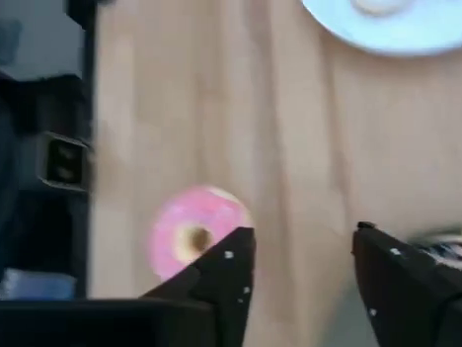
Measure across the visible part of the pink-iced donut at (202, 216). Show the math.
Actual size ≈ 7.8 cm
Edges: (149, 253), (234, 197)
Size in the image = sqrt((234 - 149)^2 + (253 - 197)^2) = 102 px
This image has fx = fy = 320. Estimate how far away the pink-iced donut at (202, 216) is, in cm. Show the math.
Depth = focal length * actual size / size in the image = 320 * 7.8 / 102 = 24.5 cm
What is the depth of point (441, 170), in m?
0.226
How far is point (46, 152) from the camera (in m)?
0.261
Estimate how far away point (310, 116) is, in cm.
25.8
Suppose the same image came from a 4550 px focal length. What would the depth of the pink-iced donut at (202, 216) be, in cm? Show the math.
Depth = focal length * actual size / size in the image = 4550 * 7.8 / 102 = 347.9 cm
